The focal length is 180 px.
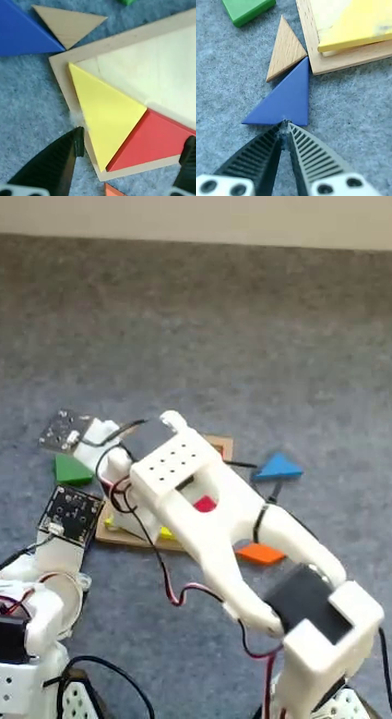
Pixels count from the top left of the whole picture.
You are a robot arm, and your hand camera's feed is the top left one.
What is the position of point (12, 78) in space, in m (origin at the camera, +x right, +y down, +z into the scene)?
(-0.065, -0.015, 0.140)

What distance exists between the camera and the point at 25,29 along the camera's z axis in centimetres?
11.8

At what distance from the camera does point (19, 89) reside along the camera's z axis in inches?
5.64

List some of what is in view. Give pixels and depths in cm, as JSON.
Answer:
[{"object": "yellow triangle", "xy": [104, 115], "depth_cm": 14.3}]

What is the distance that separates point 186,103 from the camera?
147 millimetres

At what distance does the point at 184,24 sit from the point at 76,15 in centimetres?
7.0

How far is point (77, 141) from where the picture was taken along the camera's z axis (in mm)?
109

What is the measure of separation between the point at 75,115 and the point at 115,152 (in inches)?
1.91

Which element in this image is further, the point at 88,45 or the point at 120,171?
the point at 120,171

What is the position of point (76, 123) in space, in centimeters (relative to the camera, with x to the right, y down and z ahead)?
(-1.7, 2.1, 14.5)

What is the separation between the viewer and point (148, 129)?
0.488 ft

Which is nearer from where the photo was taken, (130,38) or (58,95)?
(130,38)

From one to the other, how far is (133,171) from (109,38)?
4.59 inches

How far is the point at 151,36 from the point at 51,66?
0.070 m

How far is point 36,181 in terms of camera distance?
79 millimetres

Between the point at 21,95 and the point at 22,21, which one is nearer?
the point at 22,21

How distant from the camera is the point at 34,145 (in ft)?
0.537

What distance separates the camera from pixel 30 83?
142 mm
